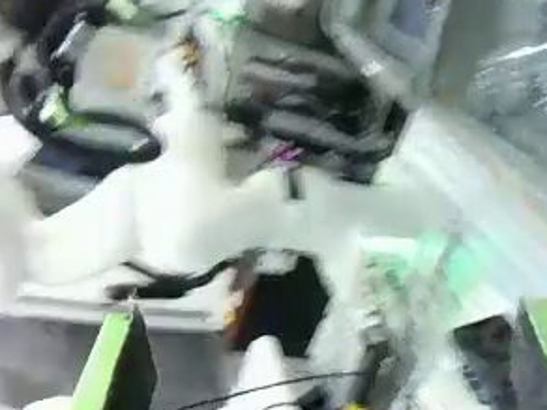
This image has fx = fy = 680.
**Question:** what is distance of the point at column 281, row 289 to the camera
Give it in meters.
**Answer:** It's 2.345 meters away.

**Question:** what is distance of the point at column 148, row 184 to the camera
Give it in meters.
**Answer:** It's 0.857 meters away.

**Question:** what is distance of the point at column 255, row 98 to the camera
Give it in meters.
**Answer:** It's 2.412 meters away.

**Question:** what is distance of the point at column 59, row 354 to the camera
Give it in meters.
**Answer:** It's 3.455 meters away.

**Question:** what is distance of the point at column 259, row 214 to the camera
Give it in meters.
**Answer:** It's 0.906 meters away.

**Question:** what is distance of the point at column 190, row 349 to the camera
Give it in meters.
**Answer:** It's 3.454 meters away.

